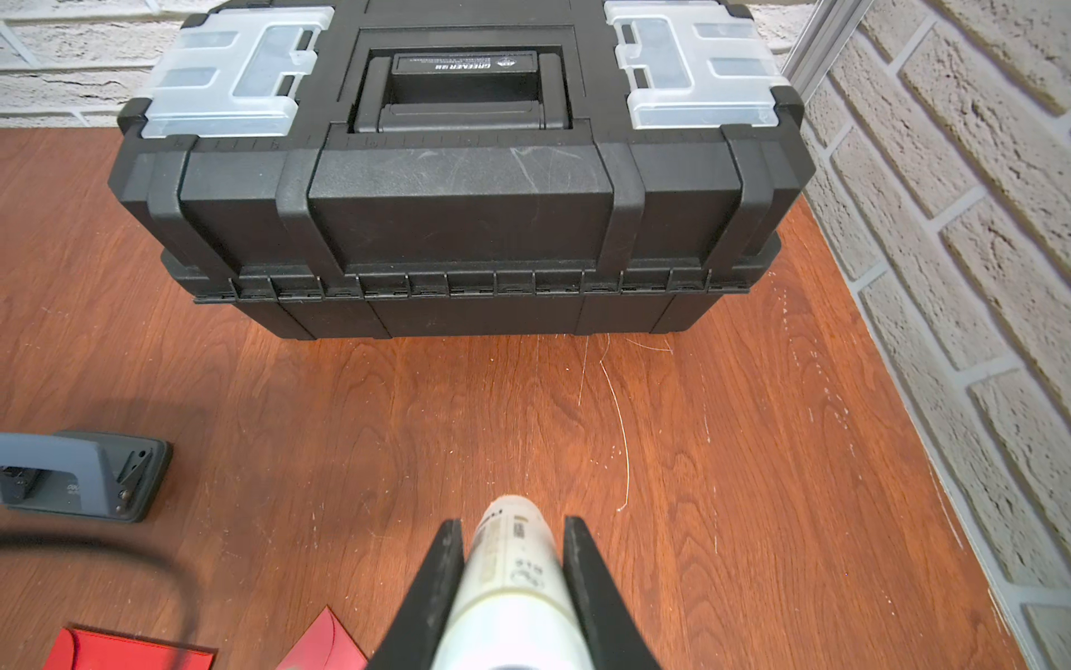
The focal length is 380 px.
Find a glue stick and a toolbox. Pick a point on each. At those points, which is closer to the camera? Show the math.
Glue stick: pixel (512, 574), depth ≈ 6.3 cm
Toolbox: pixel (458, 204), depth ≈ 20.6 cm
Compare the depths: 6.3 < 20.6
Answer: glue stick
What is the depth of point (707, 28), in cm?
23.9
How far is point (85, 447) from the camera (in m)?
0.255
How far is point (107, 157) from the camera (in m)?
0.464
